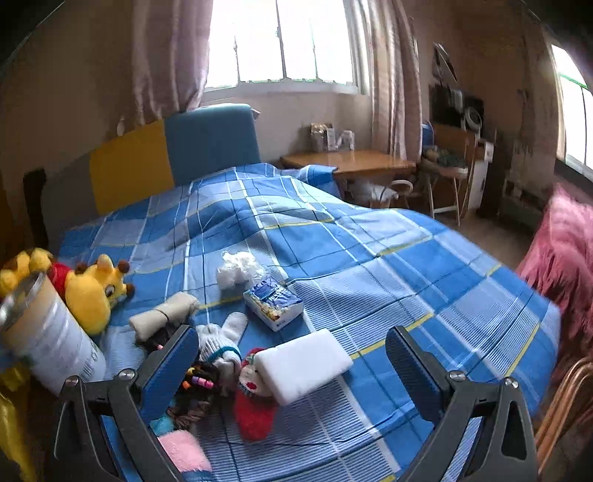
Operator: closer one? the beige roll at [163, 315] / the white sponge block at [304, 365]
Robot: The white sponge block
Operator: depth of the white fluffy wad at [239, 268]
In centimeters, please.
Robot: ~34.4 centimeters
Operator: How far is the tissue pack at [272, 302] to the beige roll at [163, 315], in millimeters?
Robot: ~144 millimeters
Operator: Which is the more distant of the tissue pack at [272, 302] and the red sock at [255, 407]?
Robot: The tissue pack
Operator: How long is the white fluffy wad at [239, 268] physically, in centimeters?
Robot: ~7.5 centimeters
